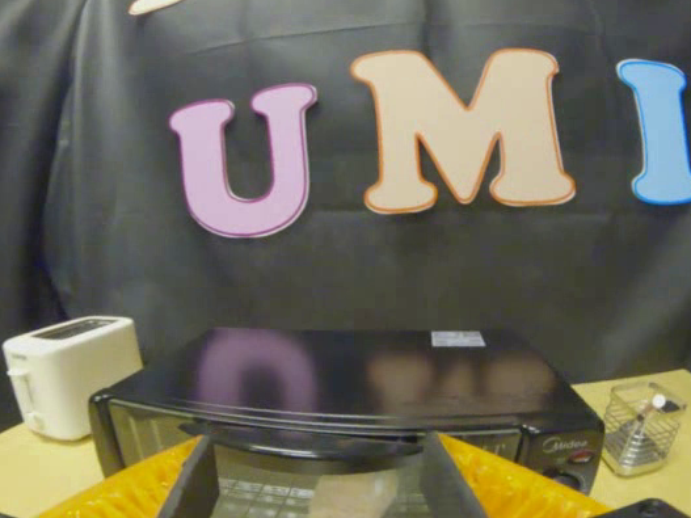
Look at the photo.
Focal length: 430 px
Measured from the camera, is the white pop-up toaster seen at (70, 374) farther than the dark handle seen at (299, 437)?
Yes.
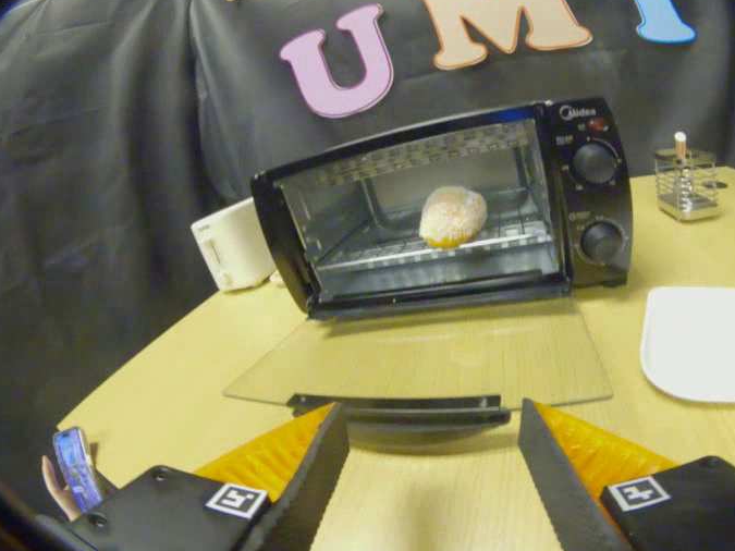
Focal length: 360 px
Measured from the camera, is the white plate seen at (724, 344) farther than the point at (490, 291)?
No.
